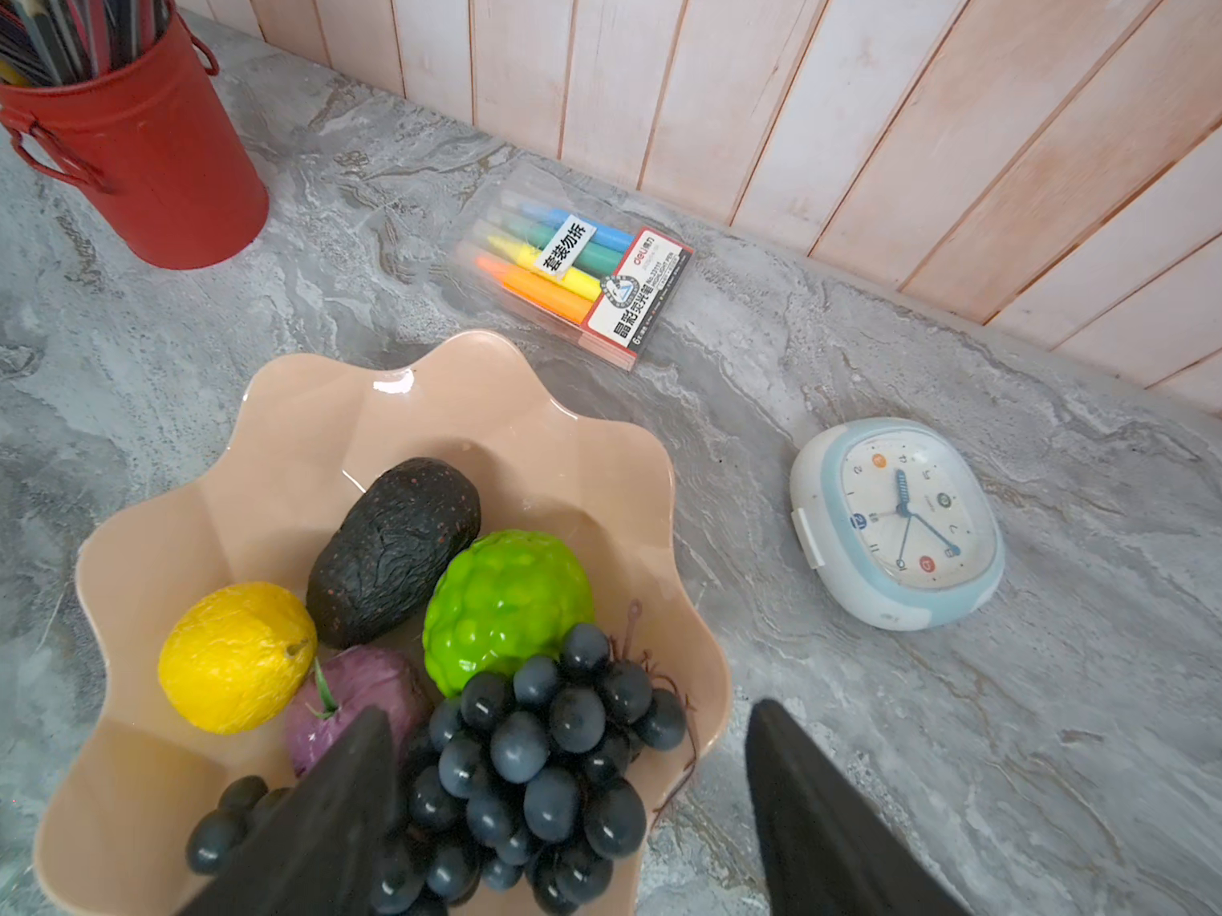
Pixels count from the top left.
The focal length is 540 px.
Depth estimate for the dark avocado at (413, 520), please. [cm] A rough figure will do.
Approx. 23 cm.

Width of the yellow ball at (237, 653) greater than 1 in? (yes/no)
Yes.

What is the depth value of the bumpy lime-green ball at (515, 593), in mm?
Approx. 206 mm.

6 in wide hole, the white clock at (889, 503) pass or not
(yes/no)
Yes.

